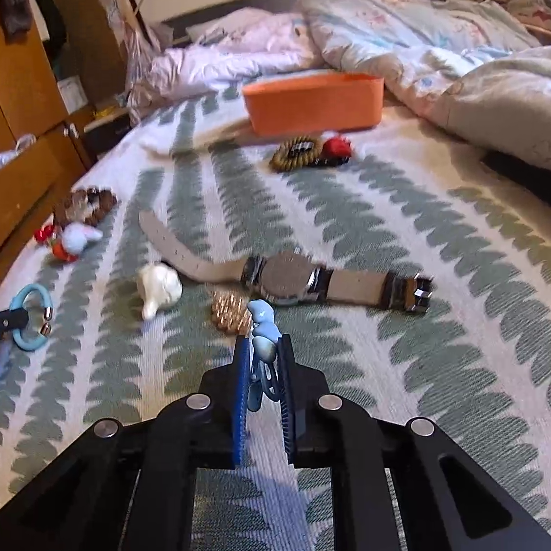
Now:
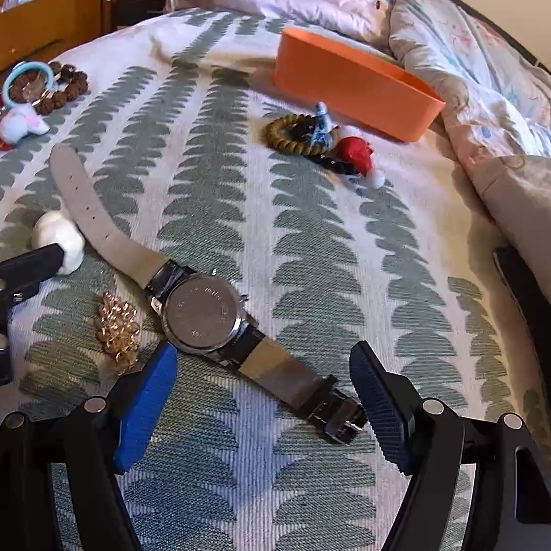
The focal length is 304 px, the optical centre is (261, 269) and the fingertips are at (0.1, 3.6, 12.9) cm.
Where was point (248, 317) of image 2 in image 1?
[317, 265]
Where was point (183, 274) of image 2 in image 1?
[262, 259]
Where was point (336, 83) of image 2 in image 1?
[301, 111]
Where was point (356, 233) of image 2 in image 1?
[363, 192]
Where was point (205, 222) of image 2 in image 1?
[261, 229]
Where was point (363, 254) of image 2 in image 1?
[374, 200]
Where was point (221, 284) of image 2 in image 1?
[290, 254]
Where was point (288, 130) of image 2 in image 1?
[286, 156]
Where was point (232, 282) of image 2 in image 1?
[297, 252]
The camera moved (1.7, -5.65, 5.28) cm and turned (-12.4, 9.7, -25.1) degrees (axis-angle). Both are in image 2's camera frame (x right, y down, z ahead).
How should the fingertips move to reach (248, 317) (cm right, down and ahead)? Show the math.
In image 1: (317, 265)
Lens distortion: small
With the camera's turn undone = (317, 265) rotated by (12.4, -9.7, 25.1) degrees = (278, 214)
Parallax in y = 214 − 317 = -103 px
Pixels from centre = 214 − 269 = -55 px
Depth = (focal length × move down − pixels from centre × move ahead) ÷ parallax = (304 × (-5.65) − (-55) × 5.28) ÷ (-103) = (-1717.6 − (-290.4)) ÷ (-103) = -1427.2 ÷ (-103) = 13.9 cm
Right of the camera = (x − centre x) × depth ÷ focal length = (248 − 261) × 13.9 ÷ 304 = -0.6 cm
Down from the camera = (y − centre y) × depth ÷ focal length = (317 − 269) × 13.9 ÷ 304 = 2.2 cm
Offset = (right, down, depth) − fingertips = (-0.6, 2.2, 13.9) − (0.1, 3.6, 12.9) = (-0.7, -1.4, 1.0) cm
Between the fingers? maybe
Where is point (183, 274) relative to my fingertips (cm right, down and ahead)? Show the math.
In image 1: (262, 259)
Lens distortion: small
With the camera's turn undone = (262, 259) rotated by (12.4, -9.7, 25.1) degrees = (230, 183)
Parallax in y = 183 − 274 = -91 px
Pixels from centre = 183 − 269 = -86 px
Depth = (focal length × move down − pixels from centre × move ahead) ÷ parallax = (304 × (-5.65) − (-86) × 5.28) ÷ (-91) = (-1717.6 − (-454.08)) ÷ (-91) = -1263.52 ÷ (-91) = 13.9 cm
Right of the camera = (x − centre x) × depth ÷ focal length = (183 − 261) × 13.9 ÷ 304 = -3.6 cm
Down from the camera = (y − centre y) × depth ÷ focal length = (274 − 269) × 13.9 ÷ 304 = 0.2 cm
Offset = (right, down, depth) − fingertips = (-3.6, 0.2, 13.9) − (0.1, 3.6, 12.9) = (-3.7, -3.4, 1.0) cm
Between the fingers? no
